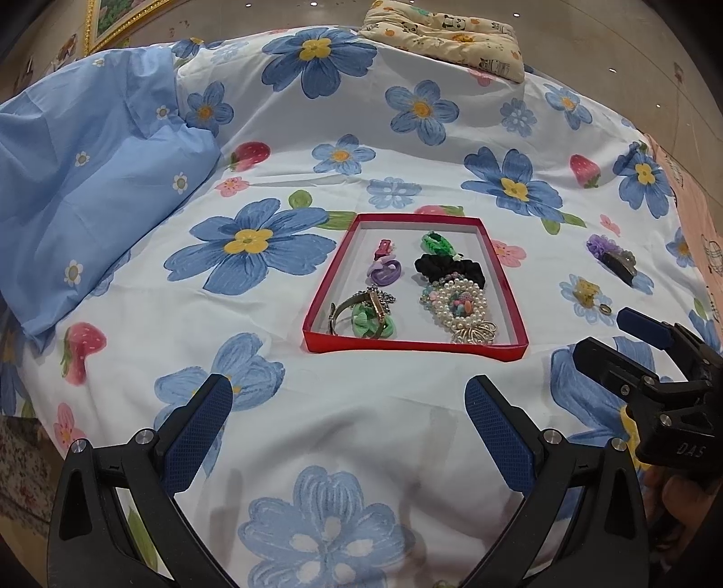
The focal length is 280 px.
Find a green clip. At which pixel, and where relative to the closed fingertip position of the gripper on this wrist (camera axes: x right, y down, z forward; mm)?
(436, 241), offset (133, -119, 272)

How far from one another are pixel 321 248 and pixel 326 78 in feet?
1.472

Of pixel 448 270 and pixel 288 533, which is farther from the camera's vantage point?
pixel 448 270

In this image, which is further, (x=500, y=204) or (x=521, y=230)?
(x=500, y=204)

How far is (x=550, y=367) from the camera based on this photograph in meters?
0.190

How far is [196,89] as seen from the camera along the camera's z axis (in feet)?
1.732

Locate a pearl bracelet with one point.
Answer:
[460,303]

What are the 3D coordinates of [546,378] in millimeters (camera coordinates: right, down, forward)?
(169, 69, 186)

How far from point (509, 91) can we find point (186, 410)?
0.843m

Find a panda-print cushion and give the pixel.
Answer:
(447, 33)

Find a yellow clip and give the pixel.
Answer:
(587, 291)

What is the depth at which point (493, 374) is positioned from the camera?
0.189m

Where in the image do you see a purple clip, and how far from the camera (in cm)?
(384, 271), 35.7 cm

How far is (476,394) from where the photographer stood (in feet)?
0.319

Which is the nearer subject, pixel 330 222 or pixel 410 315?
pixel 410 315

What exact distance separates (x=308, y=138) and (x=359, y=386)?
24.57 inches

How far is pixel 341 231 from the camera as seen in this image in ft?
1.479

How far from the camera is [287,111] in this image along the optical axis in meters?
0.561

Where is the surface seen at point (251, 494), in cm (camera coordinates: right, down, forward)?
(-6.1, 12.4, 13.5)

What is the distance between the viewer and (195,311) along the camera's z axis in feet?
0.983

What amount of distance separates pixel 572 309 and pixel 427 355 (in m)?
0.246

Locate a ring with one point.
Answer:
[604,310]

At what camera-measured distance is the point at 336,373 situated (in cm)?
19.6
